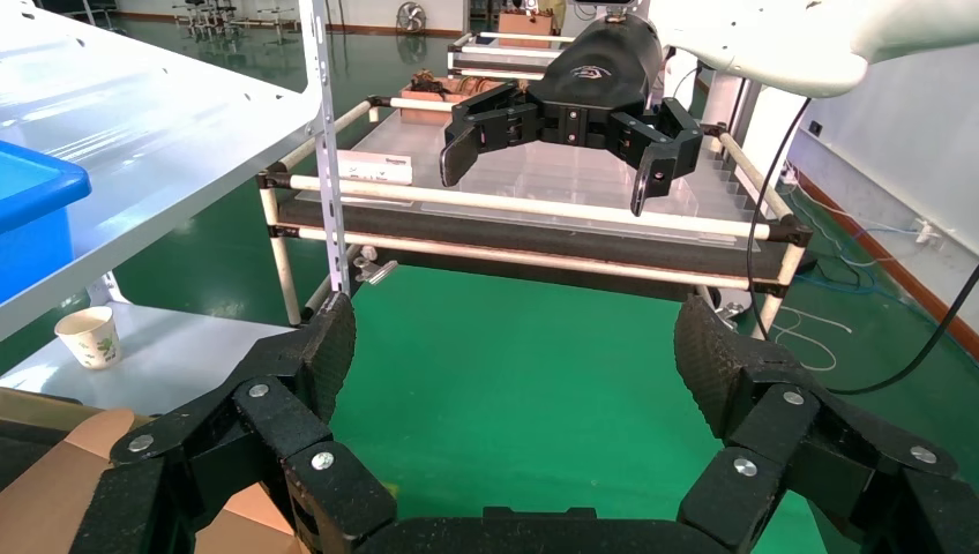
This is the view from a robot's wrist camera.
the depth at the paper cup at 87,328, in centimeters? Roughly 75 cm.
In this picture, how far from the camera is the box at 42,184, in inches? Roughly 11 in.
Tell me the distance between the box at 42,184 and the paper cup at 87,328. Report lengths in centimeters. Roughly 60 cm.
